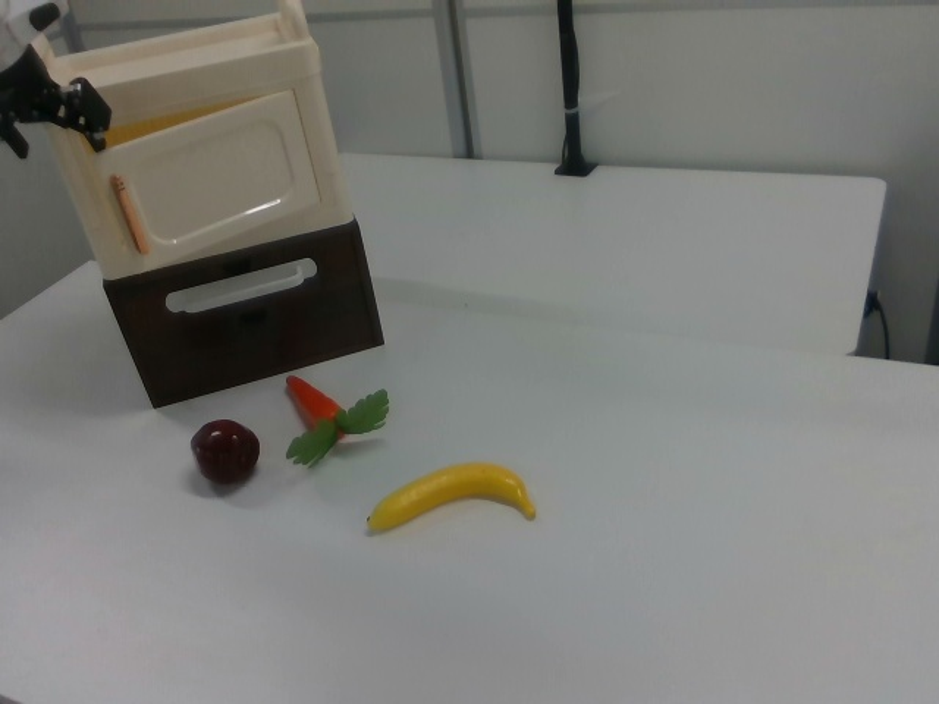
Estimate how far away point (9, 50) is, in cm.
87.0
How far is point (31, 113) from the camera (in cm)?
96.1
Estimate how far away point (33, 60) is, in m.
0.913
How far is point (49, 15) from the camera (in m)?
0.889
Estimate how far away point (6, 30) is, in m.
0.857
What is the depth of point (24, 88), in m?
0.914
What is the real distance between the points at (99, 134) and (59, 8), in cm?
15.7
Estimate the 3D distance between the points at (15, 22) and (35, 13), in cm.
2.5
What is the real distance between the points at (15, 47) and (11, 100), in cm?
6.4
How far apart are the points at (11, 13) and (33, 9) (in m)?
0.022
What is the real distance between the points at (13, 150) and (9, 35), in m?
0.201
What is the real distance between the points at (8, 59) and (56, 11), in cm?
7.0
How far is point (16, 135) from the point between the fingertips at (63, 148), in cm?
5.1
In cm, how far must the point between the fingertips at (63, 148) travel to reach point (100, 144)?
5.3
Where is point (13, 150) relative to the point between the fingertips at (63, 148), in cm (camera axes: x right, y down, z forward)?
-5.0, 0.6, -1.7
